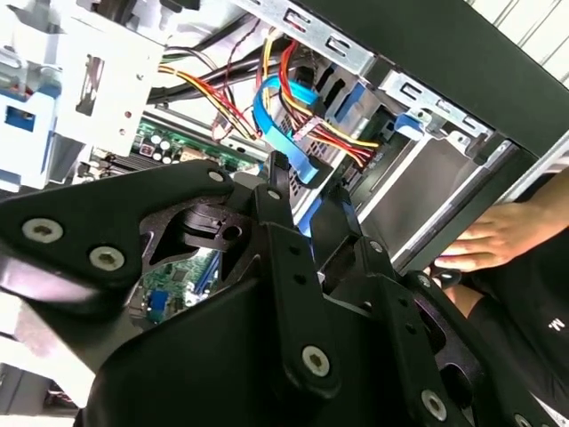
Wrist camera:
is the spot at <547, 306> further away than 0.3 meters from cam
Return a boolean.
True
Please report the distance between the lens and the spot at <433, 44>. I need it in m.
0.163 meters or so.
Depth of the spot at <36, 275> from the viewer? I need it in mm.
I'd estimate 61 millimeters.
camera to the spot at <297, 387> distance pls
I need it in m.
Estimated at 0.059 meters.
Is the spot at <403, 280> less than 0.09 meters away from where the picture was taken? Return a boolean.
False
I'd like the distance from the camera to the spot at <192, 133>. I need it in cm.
Somewhere near 34.0 centimeters.
